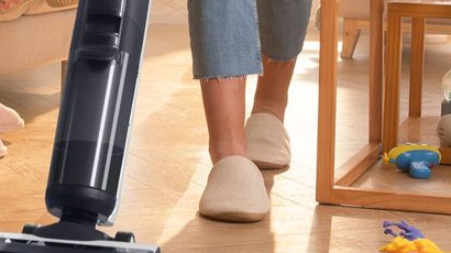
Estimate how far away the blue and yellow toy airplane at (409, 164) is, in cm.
225.4
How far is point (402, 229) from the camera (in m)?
1.765
